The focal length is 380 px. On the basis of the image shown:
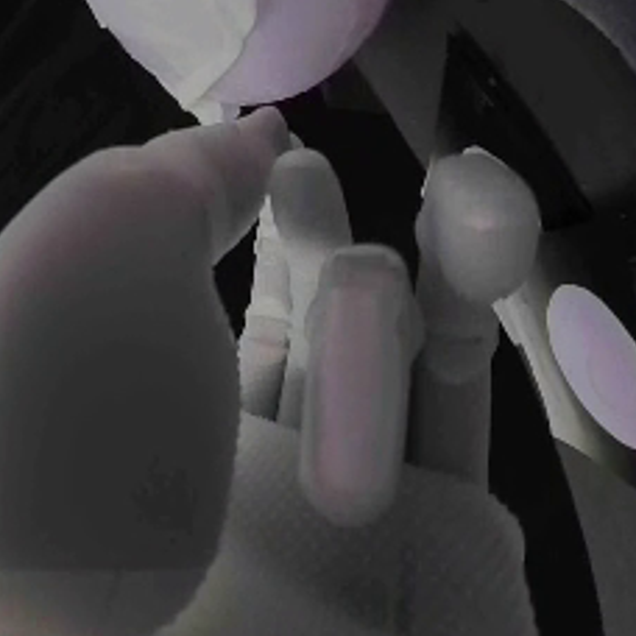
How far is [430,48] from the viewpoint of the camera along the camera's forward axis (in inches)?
8.65

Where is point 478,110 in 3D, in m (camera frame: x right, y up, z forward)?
(0.100, 0.092, 0.206)

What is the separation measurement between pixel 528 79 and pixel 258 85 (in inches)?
5.19

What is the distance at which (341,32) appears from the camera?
0.484 feet

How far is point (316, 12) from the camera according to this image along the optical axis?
0.430 ft

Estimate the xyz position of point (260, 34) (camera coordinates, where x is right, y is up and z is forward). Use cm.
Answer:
(-1.8, 8.9, 13.0)

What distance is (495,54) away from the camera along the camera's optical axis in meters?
0.170

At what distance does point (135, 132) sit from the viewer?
2.316 feet

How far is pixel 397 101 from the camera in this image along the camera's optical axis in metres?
0.314

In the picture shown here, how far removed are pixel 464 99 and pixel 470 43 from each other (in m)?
0.033

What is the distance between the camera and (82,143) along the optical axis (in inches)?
28.88

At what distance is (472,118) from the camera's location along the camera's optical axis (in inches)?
8.53

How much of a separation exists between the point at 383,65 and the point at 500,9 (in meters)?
0.161

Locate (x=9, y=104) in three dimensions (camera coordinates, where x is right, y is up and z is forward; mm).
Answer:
(-924, 514, 803)

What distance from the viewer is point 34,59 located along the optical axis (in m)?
0.793

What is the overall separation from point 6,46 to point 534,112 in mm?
1449
